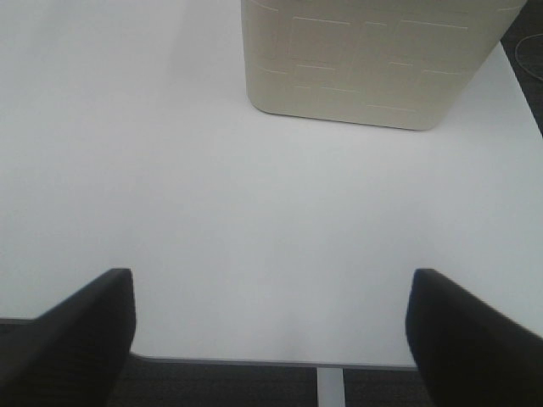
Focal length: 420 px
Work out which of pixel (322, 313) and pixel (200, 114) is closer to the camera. pixel (322, 313)
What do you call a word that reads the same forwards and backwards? A palindrome
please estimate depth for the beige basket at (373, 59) approx. 38.1 cm
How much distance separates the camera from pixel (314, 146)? approx. 45.0 cm
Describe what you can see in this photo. A smooth white tabletop fills most of the view, with part of a beige container with thin line markings standing near the top edge. Two dark gripper fingers reach in from the lower corners. A dark floor shows beyond the edges of the table.
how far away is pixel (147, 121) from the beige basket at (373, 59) approx. 24.5 cm
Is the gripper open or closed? The gripper is open, with its two fingers spread wide apart.
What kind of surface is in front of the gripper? It is a plain white tabletop.
